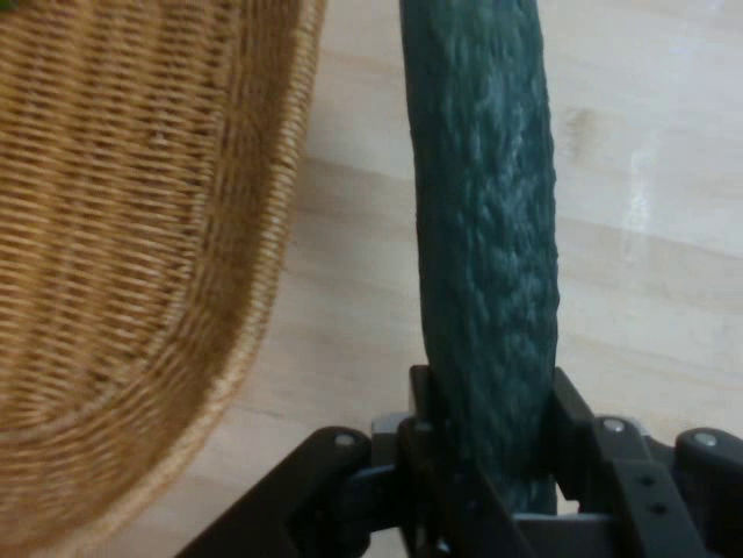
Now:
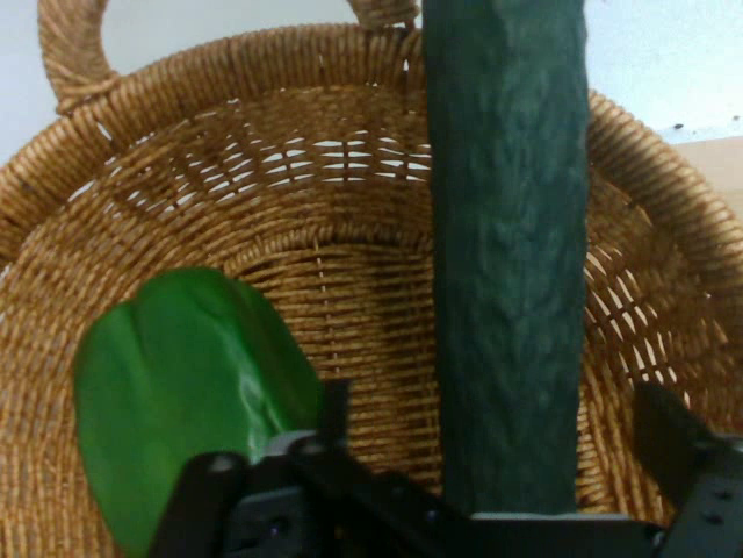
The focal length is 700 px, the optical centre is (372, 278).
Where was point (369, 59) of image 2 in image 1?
out of view
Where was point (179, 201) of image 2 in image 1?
out of view
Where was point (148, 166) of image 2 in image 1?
out of view
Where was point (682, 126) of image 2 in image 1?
out of view
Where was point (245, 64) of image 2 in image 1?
out of view
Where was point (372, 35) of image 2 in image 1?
out of view
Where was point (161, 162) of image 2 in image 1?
out of view
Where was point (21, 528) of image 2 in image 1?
out of view
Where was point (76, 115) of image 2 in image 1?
out of view
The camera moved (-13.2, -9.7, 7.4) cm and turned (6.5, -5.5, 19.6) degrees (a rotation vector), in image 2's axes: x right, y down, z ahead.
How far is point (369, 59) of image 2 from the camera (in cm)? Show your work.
Match in image 1: out of view, so can't triangulate
Depth ≈ 21.5 cm
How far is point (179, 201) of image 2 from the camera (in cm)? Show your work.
Match in image 1: out of view, so can't triangulate
Depth ≈ 26.1 cm
